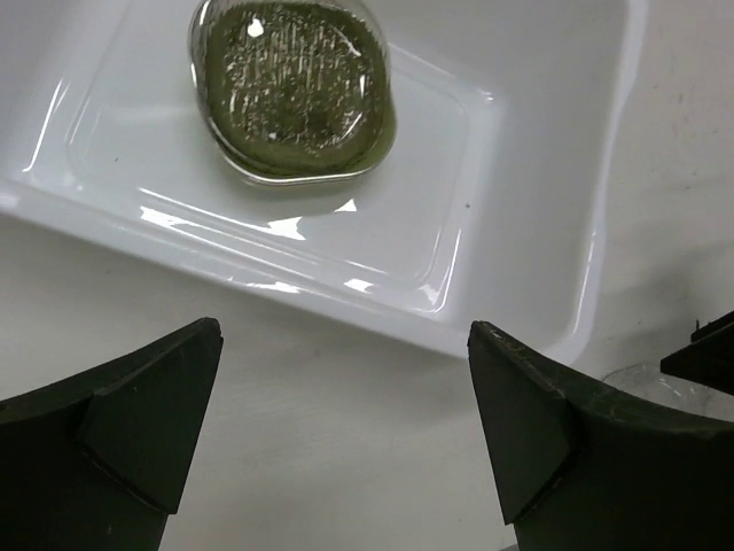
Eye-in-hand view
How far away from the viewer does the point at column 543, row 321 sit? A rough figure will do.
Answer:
The distance between the lens and the point at column 543, row 321 is 12 in.
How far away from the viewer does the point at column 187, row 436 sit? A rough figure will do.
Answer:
The distance between the lens and the point at column 187, row 436 is 5 in.
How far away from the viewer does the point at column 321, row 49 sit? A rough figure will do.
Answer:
The distance between the lens and the point at column 321, row 49 is 14 in.
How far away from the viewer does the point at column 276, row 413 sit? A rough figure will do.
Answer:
The distance between the lens and the point at column 276, row 413 is 14 in.
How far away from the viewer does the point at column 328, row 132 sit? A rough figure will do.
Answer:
The distance between the lens and the point at column 328, row 132 is 13 in.
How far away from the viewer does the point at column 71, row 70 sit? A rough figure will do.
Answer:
The distance between the lens and the point at column 71, row 70 is 14 in.
